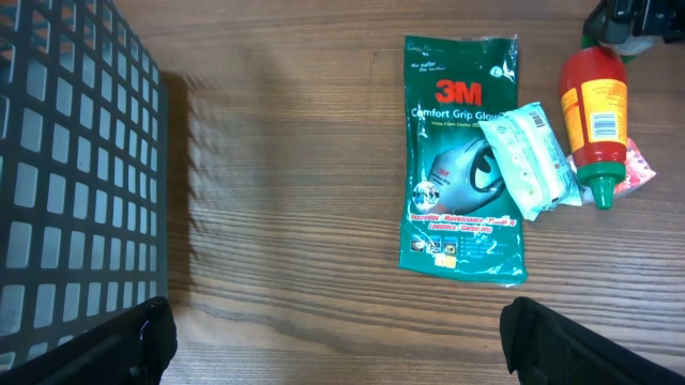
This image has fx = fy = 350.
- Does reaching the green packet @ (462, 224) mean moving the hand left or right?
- Right
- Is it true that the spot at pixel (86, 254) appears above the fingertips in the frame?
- Yes
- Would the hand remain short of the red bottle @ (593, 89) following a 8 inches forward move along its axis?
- Yes
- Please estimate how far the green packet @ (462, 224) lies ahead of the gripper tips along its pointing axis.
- 10 inches
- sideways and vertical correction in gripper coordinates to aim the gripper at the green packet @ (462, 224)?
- Right by 5 inches, down by 5 inches
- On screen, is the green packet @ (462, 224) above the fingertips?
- Yes
